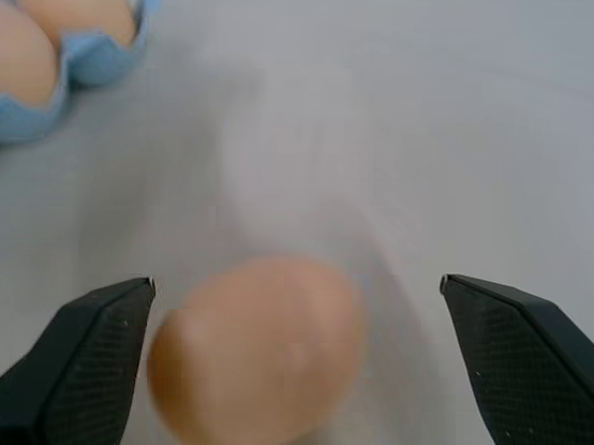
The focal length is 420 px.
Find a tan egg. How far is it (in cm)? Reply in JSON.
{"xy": [110, 16], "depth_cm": 17.0}
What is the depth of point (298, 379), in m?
0.088
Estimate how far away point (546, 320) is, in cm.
7.0
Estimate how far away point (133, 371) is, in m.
0.084
